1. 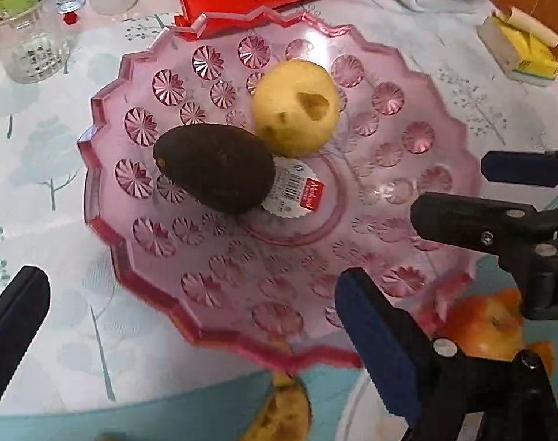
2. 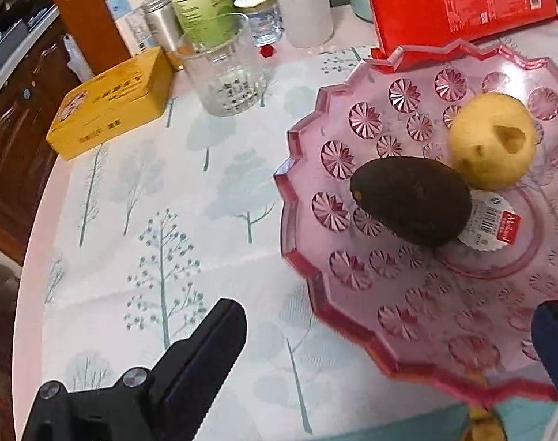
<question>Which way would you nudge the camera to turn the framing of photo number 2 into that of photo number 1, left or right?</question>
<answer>right</answer>
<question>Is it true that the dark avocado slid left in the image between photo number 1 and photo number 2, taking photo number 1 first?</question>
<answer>no</answer>
